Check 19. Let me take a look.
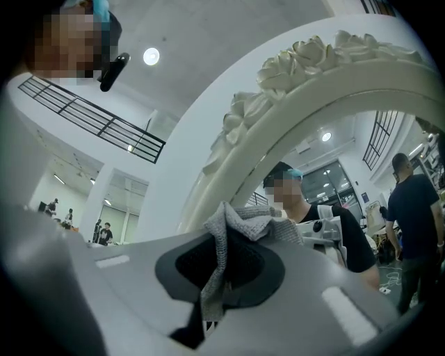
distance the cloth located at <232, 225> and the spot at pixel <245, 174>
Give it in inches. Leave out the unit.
2.1
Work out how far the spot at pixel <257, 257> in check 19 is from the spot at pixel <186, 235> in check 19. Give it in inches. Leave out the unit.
2.3
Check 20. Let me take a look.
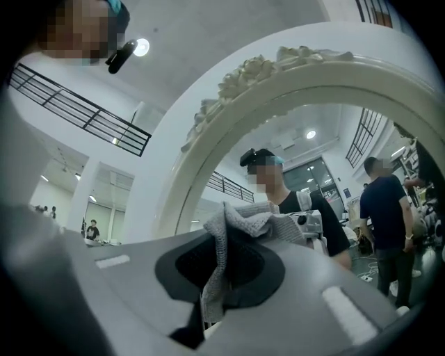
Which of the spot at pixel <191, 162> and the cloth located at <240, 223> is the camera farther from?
spot at pixel <191, 162>
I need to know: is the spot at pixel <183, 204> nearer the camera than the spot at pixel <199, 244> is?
no
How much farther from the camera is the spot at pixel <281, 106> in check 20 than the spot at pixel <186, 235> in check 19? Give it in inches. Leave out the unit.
2.1
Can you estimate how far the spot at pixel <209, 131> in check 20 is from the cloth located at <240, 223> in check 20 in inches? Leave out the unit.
5.5
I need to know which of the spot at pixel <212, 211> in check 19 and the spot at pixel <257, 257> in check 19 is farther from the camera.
spot at pixel <212, 211> in check 19
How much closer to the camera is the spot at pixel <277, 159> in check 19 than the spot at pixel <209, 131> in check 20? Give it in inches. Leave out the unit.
1.8
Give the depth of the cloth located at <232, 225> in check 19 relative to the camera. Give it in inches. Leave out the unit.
3.7
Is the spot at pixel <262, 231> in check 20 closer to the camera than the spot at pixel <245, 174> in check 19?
yes
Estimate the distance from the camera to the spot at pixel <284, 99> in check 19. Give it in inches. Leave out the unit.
3.1
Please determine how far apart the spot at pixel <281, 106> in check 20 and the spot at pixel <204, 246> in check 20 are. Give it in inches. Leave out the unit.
8.2
